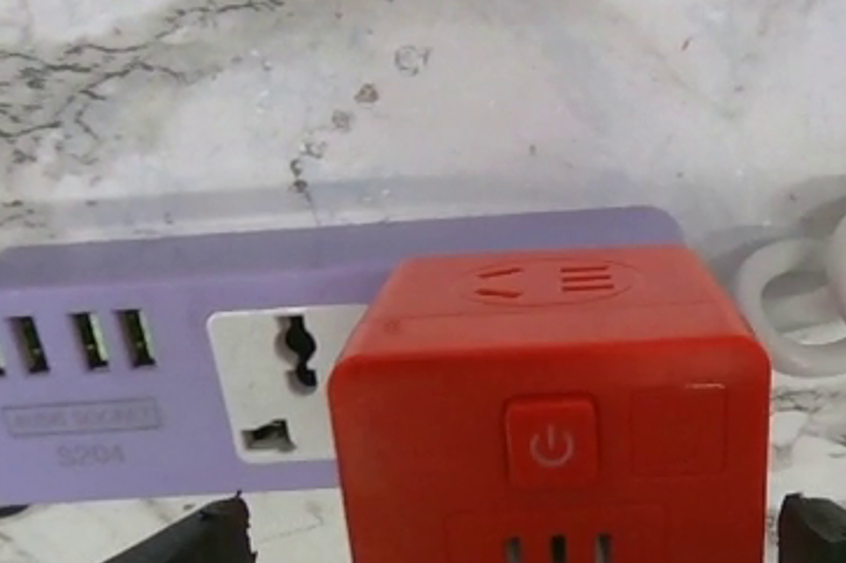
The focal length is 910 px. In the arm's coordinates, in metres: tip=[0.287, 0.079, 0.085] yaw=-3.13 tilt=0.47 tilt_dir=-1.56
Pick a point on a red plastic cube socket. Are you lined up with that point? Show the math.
Red plastic cube socket: at (551, 419)
Going straight down, the gripper lands at: (519, 523)
Gap right in the image ≈ 0.005 m
Gap up in the image ≈ 0.028 m
Image right, in the arm's axes = (cos(yaw), sin(yaw)) = (cos(-3.13), sin(-3.13)) = (-1.000, -0.012)
Image up, in the arm's axes = (-sin(yaw), cos(yaw)) = (0.012, -1.000)
Move = gap right × image right + gap up × image up = 0.005 × (-1.000, -0.012) + 0.028 × (0.012, -1.000) = (-0.005, -0.028) m
Target = tip + move = (0.287, 0.079) + (-0.005, -0.028) = (0.282, 0.051) m
Distance to move = √((-0.005)² + (-0.028)²) = 0.028 m
Lined up (within 0.02 m)? 0.028 ≥ 0.02, so no
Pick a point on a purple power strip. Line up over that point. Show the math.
Purple power strip: at (40, 426)
Going straight down, the gripper lands at: (519, 523)
Gap right in the image ≈ -0.102 m
Gap up in the image ≈ 0.000 m
Image right, in the arm's axes = (cos(yaw), sin(yaw)) = (cos(-3.13), sin(-3.13)) = (-1.000, -0.012)
Image up, in the arm's axes = (-sin(yaw), cos(yaw)) = (0.012, -1.000)
Move = gap right × image right + gap up × image up = -0.102 × (-1.000, -0.012) + 0.000 × (0.012, -1.000) = (0.102, 0.001) m
Target = tip + move = (0.287, 0.079) + (0.102, 0.001) = (0.389, 0.080) m
Distance to move = √(0.102² + 0.001²) = 0.102 m
Already lined up (within 0.02 m)? 0.102 ≥ 0.02, so no
